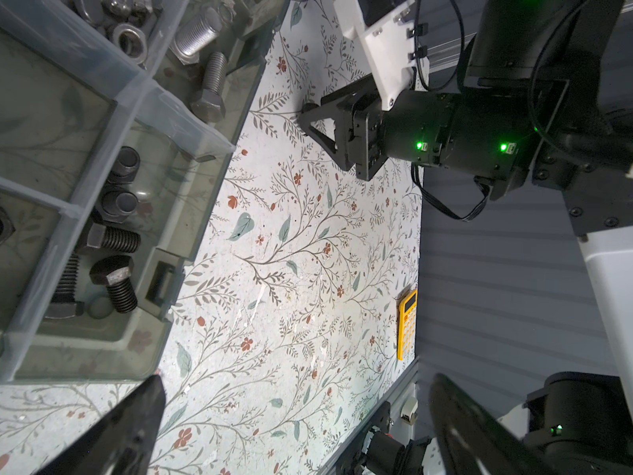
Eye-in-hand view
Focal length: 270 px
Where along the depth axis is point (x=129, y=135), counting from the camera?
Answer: 17.5 cm
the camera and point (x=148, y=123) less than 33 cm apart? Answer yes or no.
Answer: Yes
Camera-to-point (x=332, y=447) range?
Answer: 42.9 cm
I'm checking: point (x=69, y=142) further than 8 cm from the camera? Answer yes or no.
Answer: Yes
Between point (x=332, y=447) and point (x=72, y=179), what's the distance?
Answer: 47.8 cm
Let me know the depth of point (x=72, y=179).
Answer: 15.3 cm
